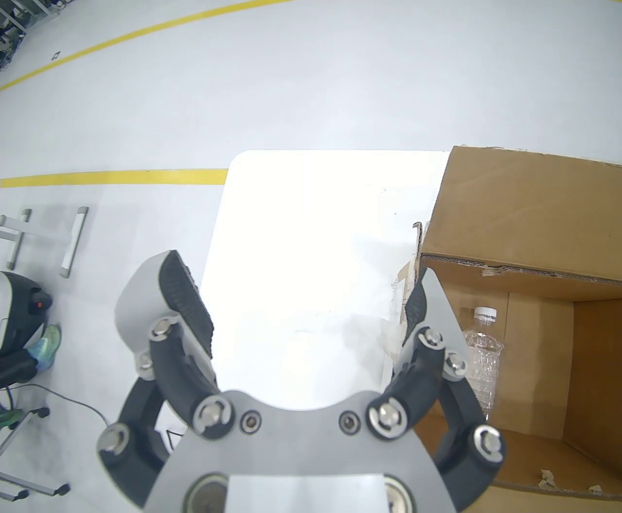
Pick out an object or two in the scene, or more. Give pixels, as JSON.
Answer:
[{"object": "water bottle", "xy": [481, 354]}]

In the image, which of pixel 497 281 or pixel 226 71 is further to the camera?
pixel 226 71

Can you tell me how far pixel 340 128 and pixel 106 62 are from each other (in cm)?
233.2

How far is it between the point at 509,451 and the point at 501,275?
0.232 metres

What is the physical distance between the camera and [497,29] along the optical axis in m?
1.188

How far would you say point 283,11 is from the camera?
1.553 metres

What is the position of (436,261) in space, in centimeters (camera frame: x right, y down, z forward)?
(16.6, 0.2, 28.6)

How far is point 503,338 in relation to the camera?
1.214 ft

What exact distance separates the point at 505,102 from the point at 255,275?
151.8 cm

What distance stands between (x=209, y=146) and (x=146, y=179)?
1.505ft

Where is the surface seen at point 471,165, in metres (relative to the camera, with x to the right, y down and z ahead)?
(0.157, -0.088, 0.210)

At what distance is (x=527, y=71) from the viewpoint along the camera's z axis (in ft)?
3.597

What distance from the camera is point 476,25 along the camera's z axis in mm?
1222

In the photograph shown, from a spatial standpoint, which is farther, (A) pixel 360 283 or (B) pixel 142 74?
(B) pixel 142 74

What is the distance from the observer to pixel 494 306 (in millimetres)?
382

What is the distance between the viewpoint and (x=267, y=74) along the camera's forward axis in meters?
1.436

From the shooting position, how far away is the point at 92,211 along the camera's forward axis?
58.19 inches

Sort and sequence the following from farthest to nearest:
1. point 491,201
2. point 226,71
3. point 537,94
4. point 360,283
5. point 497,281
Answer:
1. point 226,71
2. point 537,94
3. point 360,283
4. point 497,281
5. point 491,201
